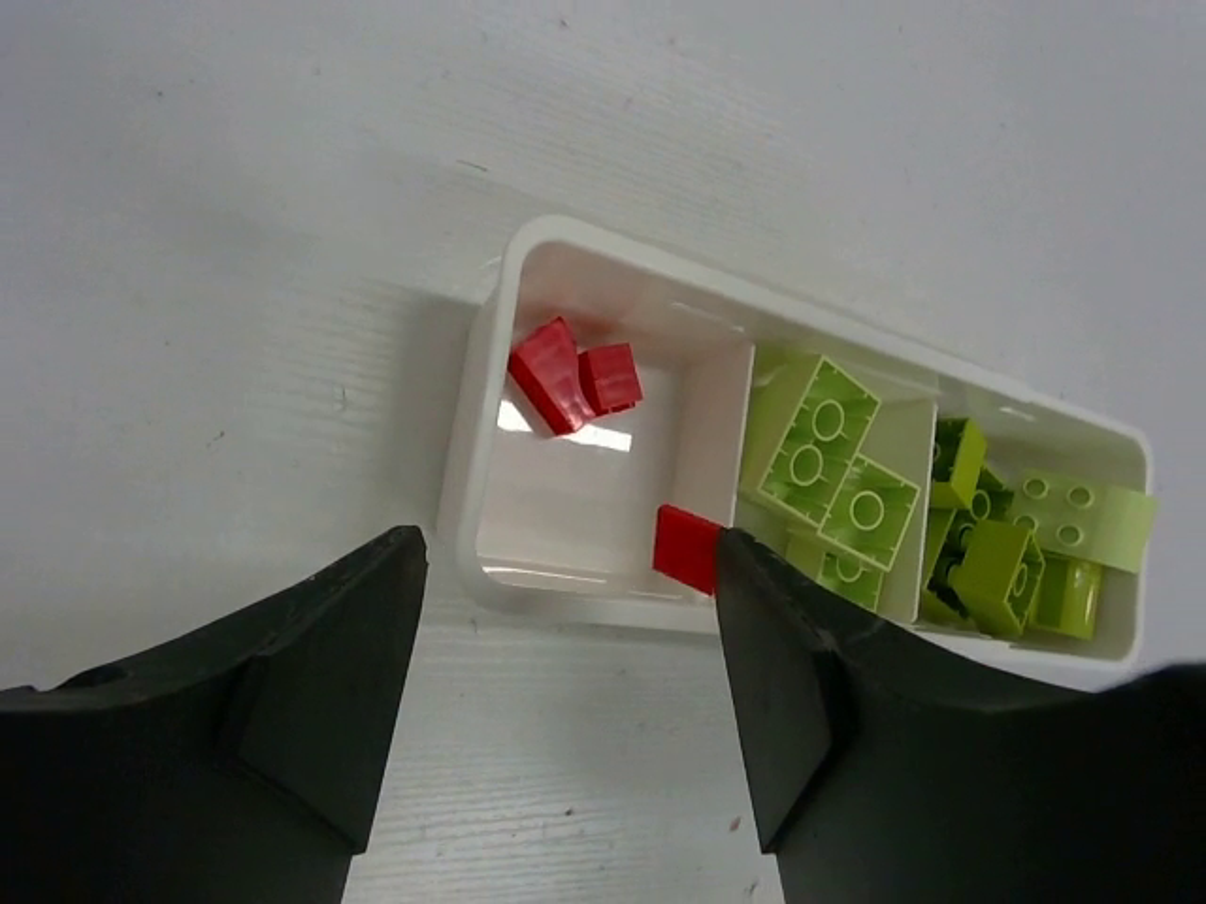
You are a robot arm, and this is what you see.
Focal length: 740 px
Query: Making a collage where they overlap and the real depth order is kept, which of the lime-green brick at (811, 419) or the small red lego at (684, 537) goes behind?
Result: the lime-green brick
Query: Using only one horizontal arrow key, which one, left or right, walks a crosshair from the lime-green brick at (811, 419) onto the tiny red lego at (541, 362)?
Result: left
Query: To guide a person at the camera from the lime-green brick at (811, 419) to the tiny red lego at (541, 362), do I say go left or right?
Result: left
